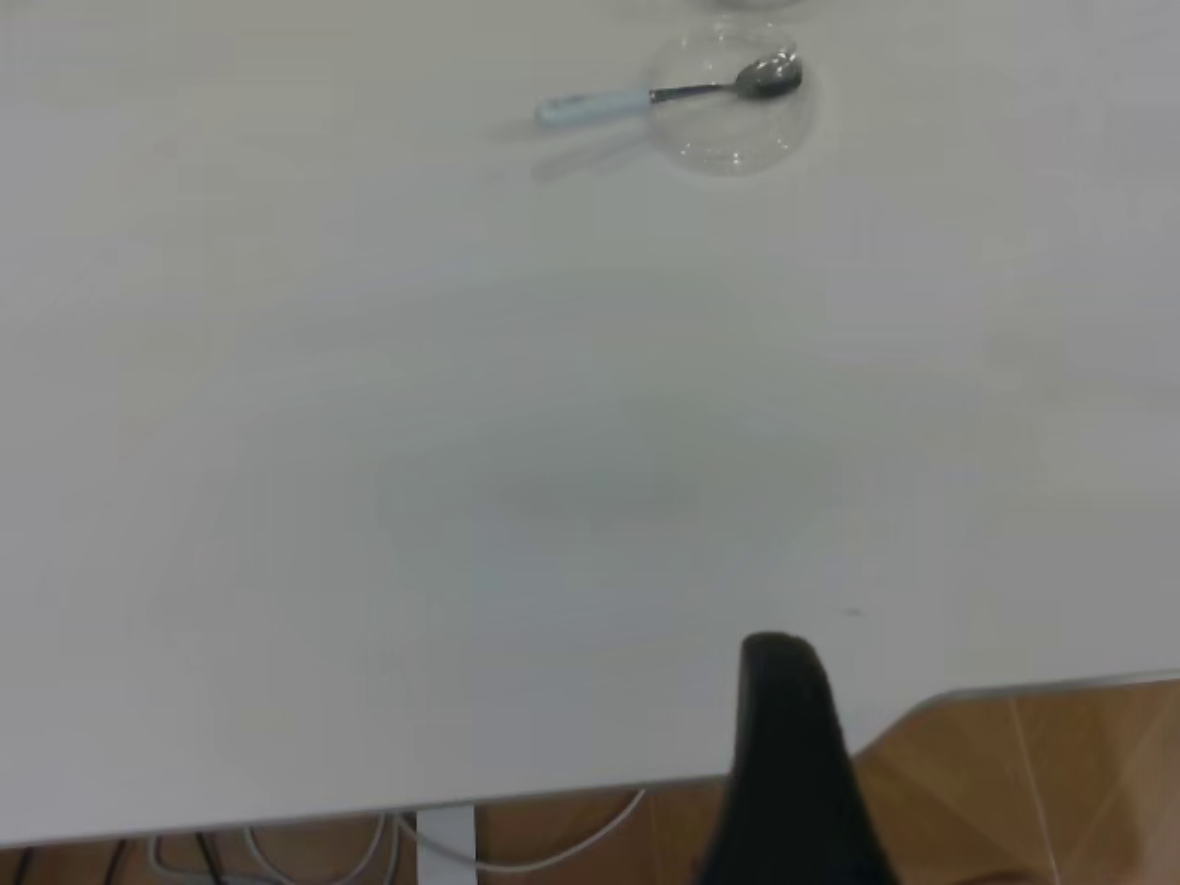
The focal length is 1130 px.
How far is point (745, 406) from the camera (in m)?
0.501
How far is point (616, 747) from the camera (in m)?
0.443
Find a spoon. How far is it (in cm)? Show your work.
Pixel: (777, 74)
Edge pixels: (540, 124), (800, 69)
Span in the image = √((800 - 540)² + (124 - 69)²) = 266 px
True span ≈ 13.3 cm
Distance from the camera = focal length · true span / span in the image = 1130 · 13.3 / 266 = 56.5 cm
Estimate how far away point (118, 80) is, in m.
0.596
